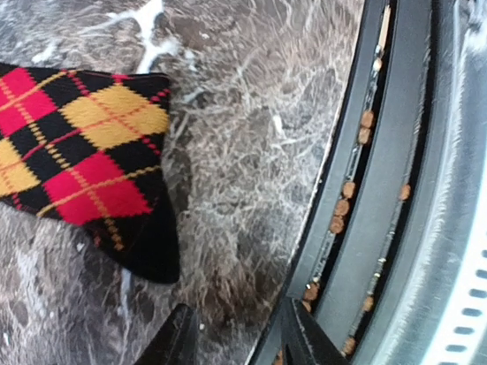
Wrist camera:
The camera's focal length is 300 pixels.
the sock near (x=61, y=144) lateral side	left
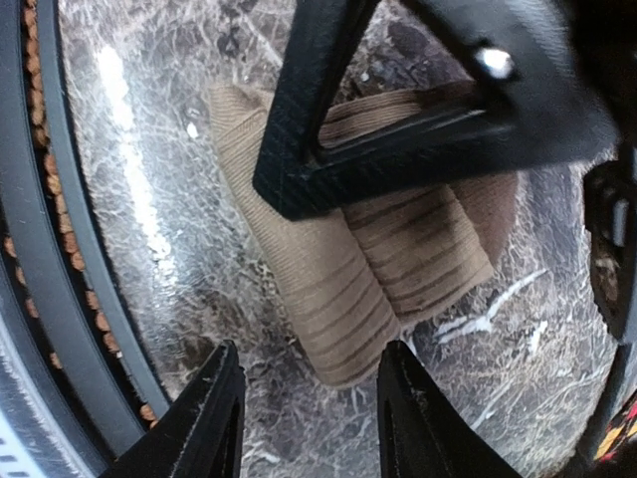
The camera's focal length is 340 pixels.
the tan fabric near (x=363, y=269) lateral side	right
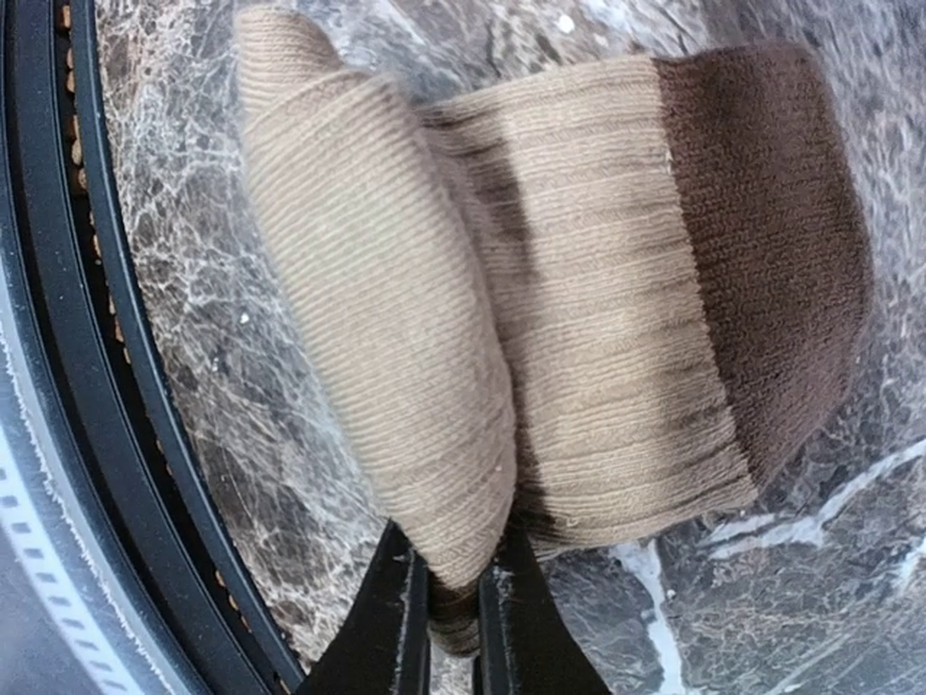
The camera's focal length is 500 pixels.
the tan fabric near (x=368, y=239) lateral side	left
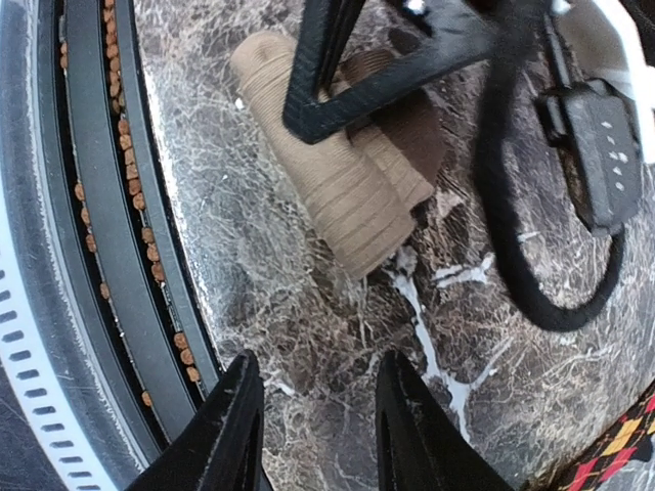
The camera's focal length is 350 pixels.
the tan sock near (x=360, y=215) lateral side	right
